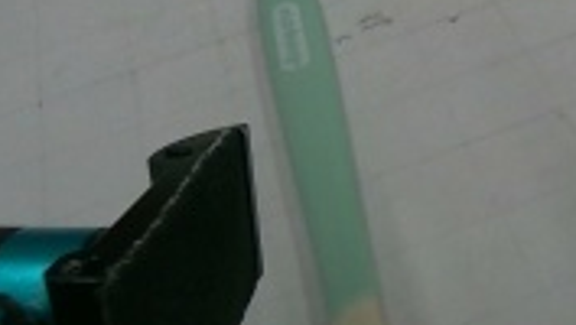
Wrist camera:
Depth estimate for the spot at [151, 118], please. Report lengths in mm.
186 mm
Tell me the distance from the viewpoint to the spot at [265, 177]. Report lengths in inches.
6.5 in
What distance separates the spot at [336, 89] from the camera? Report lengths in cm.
17.3 cm
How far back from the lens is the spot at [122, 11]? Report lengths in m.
0.212 m
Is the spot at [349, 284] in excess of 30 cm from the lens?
no
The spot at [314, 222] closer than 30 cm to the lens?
yes
